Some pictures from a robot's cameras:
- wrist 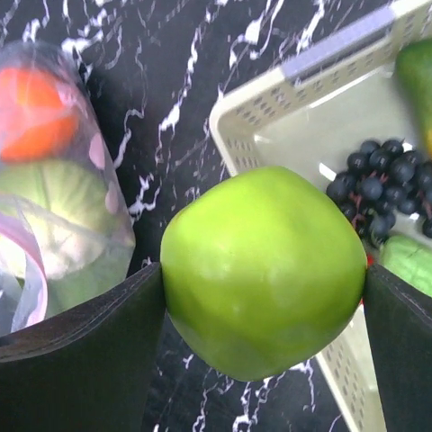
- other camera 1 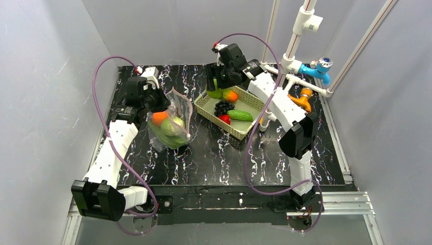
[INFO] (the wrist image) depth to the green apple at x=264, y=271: 11.9 cm
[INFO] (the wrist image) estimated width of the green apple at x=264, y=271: 7.1 cm
